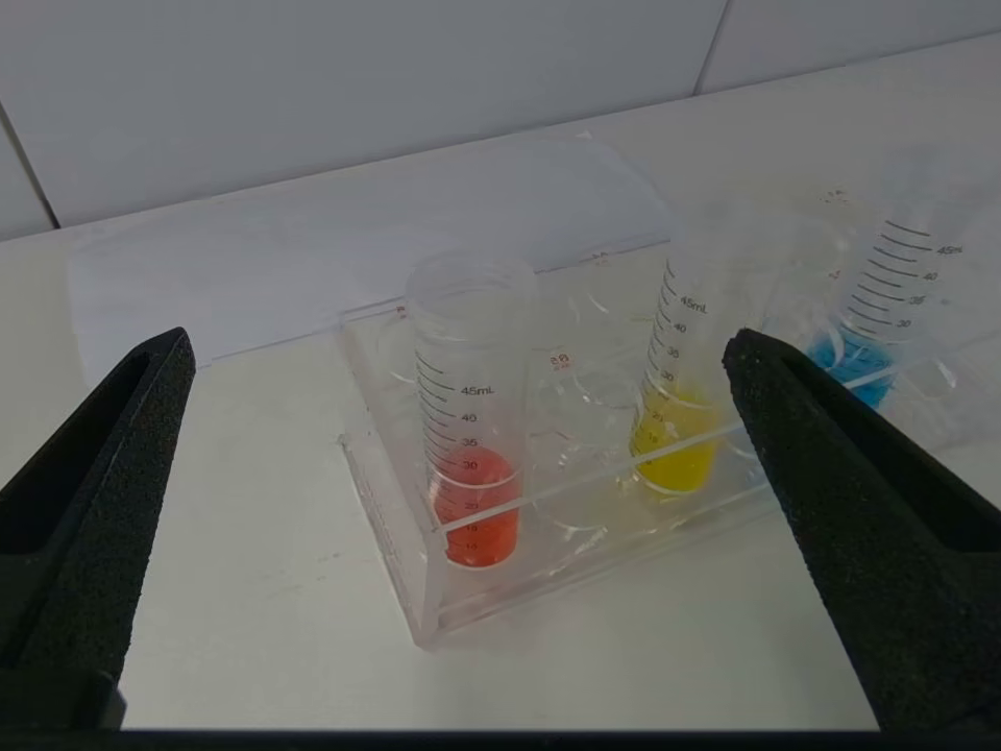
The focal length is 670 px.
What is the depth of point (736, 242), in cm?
17.1
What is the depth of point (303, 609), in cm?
23.2
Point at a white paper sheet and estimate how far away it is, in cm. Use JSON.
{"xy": [242, 269], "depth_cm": 32.9}
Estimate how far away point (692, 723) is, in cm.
21.2
